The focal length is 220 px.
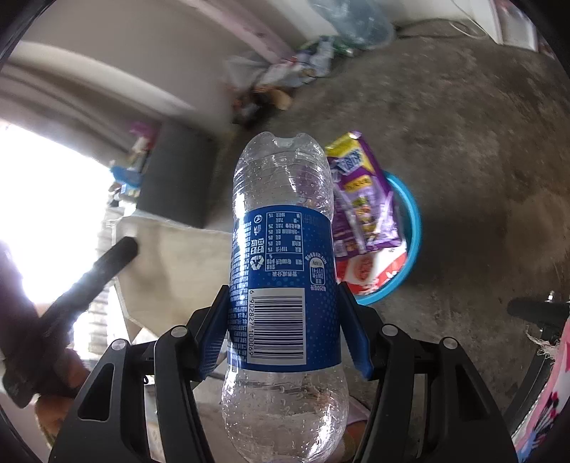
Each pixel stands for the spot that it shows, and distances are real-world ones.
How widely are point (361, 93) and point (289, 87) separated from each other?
426 mm

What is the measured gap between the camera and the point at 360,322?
0.08m

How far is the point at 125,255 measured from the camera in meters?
0.14

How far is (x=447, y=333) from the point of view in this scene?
0.35 m

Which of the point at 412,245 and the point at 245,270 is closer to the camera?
the point at 245,270

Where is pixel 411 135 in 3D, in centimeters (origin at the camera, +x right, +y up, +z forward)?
(37.4, 29.0, 51.1)

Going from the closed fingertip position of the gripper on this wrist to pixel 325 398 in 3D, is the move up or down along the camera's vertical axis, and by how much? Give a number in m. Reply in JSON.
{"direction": "down", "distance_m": 0.036}

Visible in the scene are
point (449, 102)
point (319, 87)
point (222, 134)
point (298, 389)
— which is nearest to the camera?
point (298, 389)

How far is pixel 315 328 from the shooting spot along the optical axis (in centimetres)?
8.7

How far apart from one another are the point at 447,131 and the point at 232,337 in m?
0.68

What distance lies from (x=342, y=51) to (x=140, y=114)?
124.0 centimetres

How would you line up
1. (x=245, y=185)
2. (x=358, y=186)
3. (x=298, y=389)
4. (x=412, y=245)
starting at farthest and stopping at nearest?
(x=358, y=186) > (x=412, y=245) > (x=245, y=185) > (x=298, y=389)

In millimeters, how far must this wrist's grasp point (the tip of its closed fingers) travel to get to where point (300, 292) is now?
41

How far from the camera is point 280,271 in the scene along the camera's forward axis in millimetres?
94

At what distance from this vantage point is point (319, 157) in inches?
5.01

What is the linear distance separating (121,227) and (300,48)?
1363 millimetres

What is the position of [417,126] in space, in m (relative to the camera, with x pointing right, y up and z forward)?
(0.400, 0.324, 0.500)

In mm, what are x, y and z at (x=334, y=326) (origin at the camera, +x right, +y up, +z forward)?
(24, -42, 93)

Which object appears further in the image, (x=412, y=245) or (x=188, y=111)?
(x=188, y=111)

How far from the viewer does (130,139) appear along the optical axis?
1071 millimetres

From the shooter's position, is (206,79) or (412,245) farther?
(206,79)

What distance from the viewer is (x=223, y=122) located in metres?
1.13

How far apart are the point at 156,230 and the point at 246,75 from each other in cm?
126.8

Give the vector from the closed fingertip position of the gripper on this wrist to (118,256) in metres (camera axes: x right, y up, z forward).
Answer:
(-0.127, 0.021, 0.003)

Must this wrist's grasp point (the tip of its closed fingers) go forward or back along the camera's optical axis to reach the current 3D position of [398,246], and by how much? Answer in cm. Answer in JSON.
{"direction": "forward", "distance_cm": 19.8}

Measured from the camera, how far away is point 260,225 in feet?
0.34

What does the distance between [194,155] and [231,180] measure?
0.33 metres
